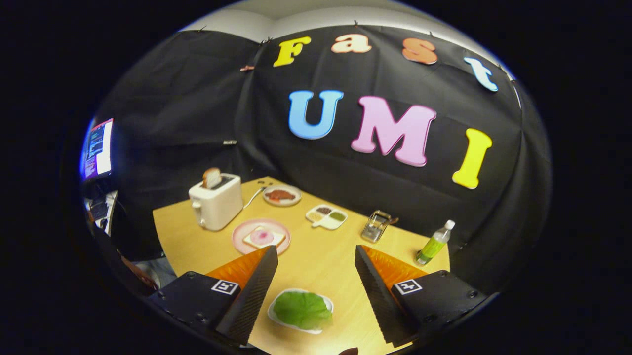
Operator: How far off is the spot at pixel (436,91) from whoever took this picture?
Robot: About 435 mm
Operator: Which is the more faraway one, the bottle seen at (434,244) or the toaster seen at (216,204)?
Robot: The toaster
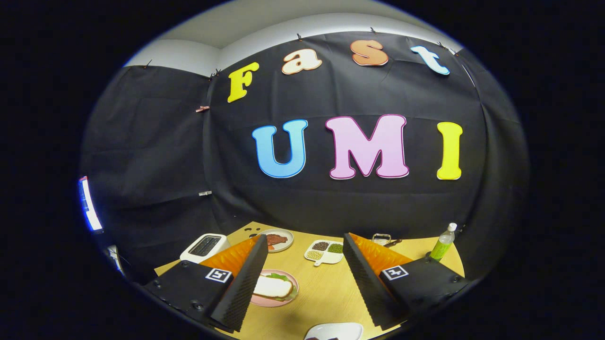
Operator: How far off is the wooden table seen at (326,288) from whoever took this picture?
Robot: About 356 mm
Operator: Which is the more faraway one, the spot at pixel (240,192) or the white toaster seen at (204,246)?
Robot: The spot at pixel (240,192)
